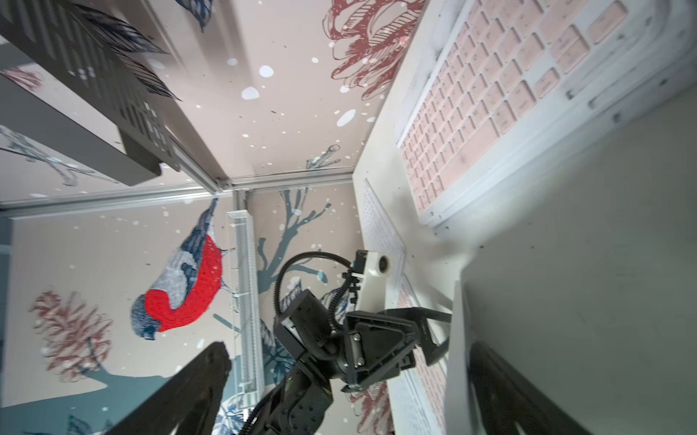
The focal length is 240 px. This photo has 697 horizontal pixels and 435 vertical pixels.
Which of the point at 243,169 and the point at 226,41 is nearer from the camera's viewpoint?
the point at 226,41

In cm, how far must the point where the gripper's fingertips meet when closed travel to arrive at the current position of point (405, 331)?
14.4

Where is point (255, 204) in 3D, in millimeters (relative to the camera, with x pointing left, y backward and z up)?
(286, -770, 30)

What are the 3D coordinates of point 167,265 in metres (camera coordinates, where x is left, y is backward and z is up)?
(0.512, -0.698, -0.136)

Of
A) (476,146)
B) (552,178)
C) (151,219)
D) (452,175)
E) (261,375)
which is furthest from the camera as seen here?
(151,219)

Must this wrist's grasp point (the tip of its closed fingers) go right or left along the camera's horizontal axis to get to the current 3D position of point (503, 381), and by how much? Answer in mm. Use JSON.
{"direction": "right", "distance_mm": 46}

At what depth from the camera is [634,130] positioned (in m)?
0.126

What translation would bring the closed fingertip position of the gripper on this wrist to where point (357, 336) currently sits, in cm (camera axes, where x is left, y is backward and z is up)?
(-1.0, -14.8, -6.2)

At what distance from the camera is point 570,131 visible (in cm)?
14.5

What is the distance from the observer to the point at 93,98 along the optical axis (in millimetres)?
208

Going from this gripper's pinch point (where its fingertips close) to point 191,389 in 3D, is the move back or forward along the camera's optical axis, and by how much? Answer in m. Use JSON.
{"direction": "back", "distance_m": 0.020}

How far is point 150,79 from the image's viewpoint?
38.3cm

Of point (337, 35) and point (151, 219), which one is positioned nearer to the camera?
point (337, 35)

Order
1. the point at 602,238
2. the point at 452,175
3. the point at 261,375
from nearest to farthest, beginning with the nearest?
the point at 602,238 → the point at 452,175 → the point at 261,375

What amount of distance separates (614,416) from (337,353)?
0.797 ft

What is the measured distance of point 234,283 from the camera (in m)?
0.715

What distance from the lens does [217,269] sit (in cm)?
71.7

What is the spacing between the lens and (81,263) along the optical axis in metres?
0.665

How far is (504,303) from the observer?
221 millimetres

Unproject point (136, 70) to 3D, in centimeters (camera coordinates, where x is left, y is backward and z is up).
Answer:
(31.5, -36.5, 20.1)

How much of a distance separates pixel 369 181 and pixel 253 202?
0.397 meters

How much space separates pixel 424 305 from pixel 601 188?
0.916 ft

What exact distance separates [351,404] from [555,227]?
0.738 m

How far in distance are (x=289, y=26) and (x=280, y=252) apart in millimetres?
558

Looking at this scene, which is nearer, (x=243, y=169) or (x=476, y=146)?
(x=476, y=146)

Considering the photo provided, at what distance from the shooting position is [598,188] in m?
0.142

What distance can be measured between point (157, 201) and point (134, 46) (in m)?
0.497
